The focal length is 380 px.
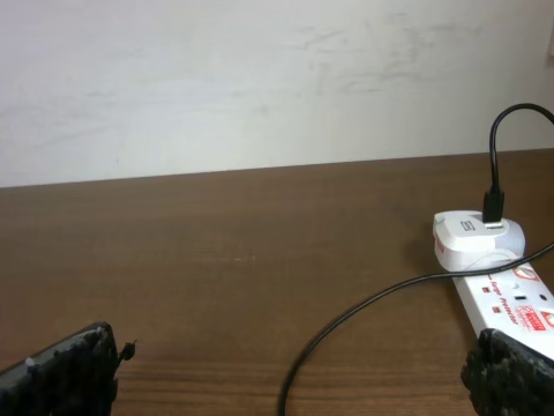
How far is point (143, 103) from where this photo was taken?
602 mm

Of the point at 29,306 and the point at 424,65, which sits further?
the point at 424,65

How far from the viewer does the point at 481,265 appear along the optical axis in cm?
30.8

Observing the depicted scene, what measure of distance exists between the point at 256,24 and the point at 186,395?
46.9 cm

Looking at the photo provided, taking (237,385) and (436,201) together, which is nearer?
(237,385)

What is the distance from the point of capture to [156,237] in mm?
482

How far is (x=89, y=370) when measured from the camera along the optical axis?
0.09m

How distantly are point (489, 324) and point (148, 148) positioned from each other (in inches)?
22.03

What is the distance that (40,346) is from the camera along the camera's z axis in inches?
13.53

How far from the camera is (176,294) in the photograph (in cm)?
38.1

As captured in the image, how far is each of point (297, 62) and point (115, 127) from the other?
316 millimetres

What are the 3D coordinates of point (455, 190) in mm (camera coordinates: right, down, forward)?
(240, -24, 490)

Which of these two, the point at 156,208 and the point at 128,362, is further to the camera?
the point at 156,208

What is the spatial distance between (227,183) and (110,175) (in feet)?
0.75

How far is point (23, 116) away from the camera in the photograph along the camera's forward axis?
0.64 metres

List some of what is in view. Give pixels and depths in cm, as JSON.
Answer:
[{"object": "white wall", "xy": [222, 81], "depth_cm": 57.1}, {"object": "strip", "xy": [523, 314], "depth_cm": 26.5}]

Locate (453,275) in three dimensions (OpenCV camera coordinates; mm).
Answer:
(152, 58, 315)

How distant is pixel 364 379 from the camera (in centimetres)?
26.9
